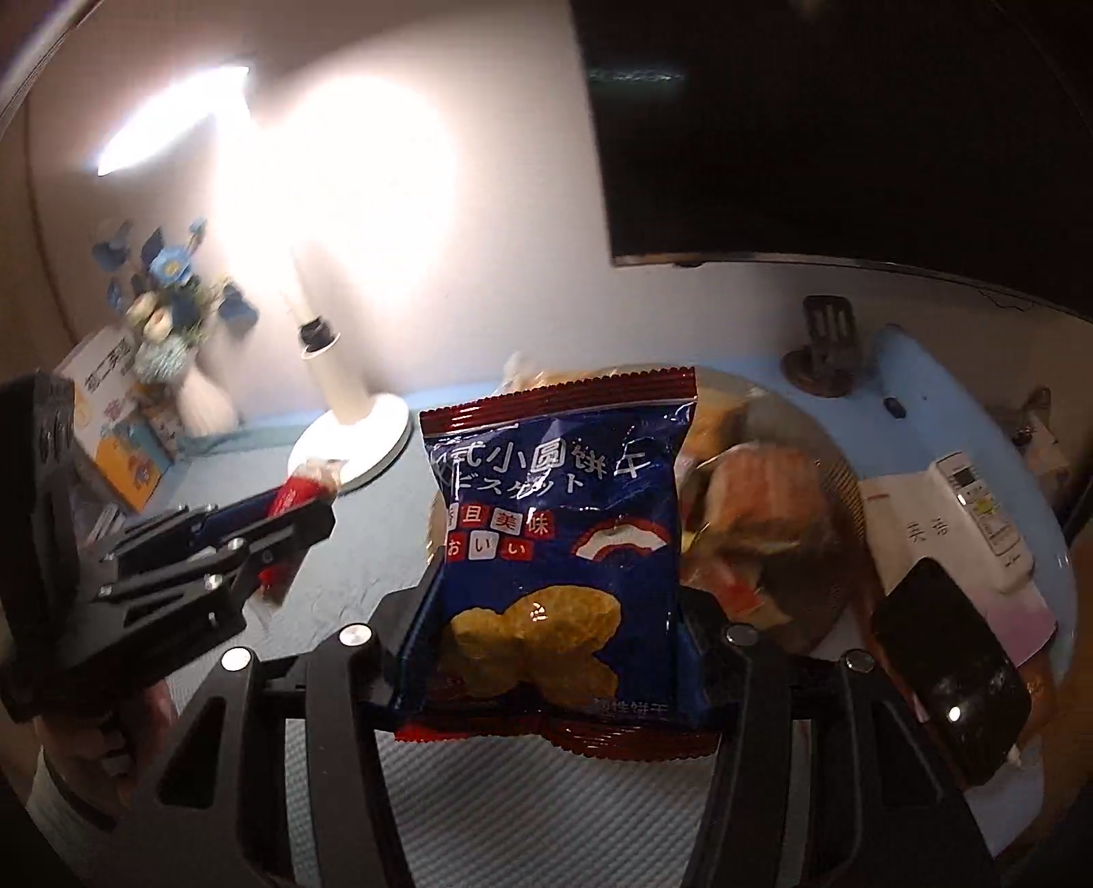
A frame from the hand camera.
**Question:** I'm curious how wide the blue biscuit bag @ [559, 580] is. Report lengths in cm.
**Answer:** 6

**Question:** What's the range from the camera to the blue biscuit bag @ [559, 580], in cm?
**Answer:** 9

